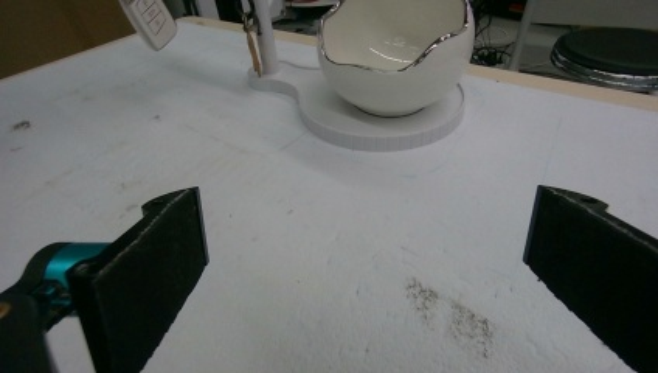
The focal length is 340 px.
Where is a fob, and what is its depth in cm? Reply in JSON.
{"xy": [160, 30], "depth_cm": 35.3}
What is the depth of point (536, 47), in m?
1.897
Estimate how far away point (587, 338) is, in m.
0.170
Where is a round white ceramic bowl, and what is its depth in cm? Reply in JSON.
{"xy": [393, 42], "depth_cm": 34.0}
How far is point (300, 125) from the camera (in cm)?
33.5
